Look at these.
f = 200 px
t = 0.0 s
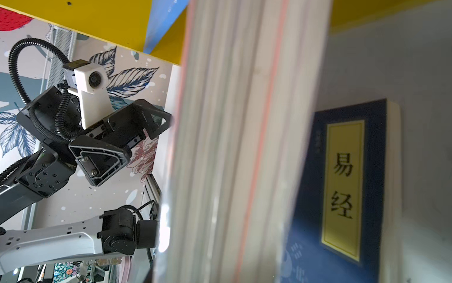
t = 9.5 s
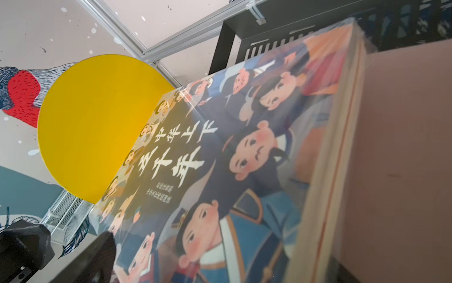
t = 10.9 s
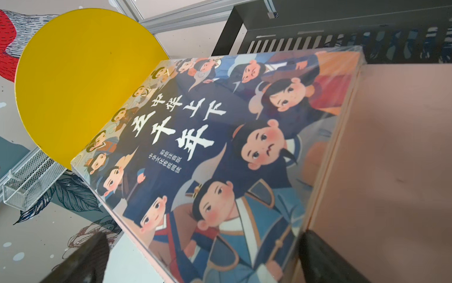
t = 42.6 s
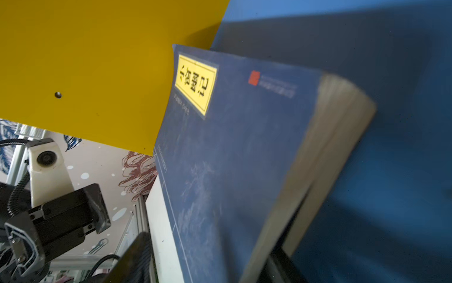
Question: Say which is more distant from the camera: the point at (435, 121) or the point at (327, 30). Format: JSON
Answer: {"result": "point at (327, 30)"}

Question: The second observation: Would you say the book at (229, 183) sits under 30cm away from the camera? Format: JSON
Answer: {"result": true}

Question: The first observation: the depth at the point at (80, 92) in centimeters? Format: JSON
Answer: {"result_cm": 23.9}

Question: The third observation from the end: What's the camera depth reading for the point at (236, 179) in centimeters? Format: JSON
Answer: {"result_cm": 10.7}

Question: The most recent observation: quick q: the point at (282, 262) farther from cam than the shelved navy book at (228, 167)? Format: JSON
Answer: {"result": false}

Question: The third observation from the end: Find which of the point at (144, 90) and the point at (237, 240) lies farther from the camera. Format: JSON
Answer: {"result": "point at (144, 90)"}

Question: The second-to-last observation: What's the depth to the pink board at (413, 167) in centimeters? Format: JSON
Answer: {"result_cm": 12.0}

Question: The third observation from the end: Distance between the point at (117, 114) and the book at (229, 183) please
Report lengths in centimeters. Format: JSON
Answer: {"result_cm": 22.4}

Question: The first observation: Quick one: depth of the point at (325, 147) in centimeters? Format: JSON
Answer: {"result_cm": 18.4}

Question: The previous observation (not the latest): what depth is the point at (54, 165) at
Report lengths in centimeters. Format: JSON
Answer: {"result_cm": 47.0}

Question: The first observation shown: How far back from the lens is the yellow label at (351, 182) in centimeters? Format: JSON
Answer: {"result_cm": 16.4}

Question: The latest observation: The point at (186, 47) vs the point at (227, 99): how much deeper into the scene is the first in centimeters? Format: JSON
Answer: {"result_cm": 7.2}

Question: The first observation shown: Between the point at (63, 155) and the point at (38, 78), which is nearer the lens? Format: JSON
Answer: {"result": "point at (63, 155)"}

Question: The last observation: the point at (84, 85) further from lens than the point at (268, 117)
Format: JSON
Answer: {"result": true}

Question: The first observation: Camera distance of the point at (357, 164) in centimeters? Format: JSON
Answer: {"result_cm": 16.2}

